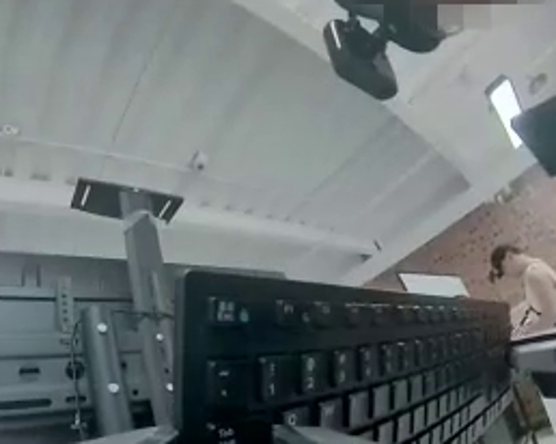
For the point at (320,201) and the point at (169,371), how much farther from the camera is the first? 267 centimetres
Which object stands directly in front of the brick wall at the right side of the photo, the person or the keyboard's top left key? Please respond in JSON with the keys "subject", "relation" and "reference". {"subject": "person", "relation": "in front of", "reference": "brick wall"}
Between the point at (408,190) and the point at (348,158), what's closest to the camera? The point at (348,158)
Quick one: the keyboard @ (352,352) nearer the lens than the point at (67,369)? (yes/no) Yes
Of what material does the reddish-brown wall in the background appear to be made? Brick.
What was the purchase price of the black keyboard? The photo cannot show its price.
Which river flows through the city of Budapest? The Danube.
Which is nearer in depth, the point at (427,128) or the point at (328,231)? The point at (427,128)
